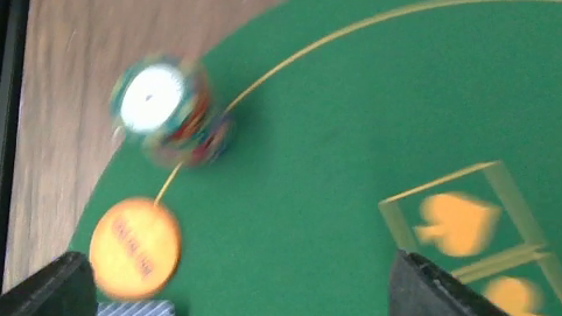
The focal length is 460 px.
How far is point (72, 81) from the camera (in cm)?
28.2
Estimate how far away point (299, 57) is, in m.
0.26
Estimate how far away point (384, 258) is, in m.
0.21
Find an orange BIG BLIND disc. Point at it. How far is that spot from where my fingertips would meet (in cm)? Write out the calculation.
Where the fingertips would meet: at (243, 280), depth ≈ 9.5 cm
Orange BIG BLIND disc: at (135, 244), depth ≈ 23.4 cm
Forward = object depth − fingertip depth = 23.4 − 9.5 = 13.9 cm
Right of the fingertips ≈ -5.3 cm
Down from the fingertips ≈ 3.1 cm
Total distance = √(forward² + right² + down²) = √(13.9² + (-5.3)² + 3.1²) = 15.2 cm
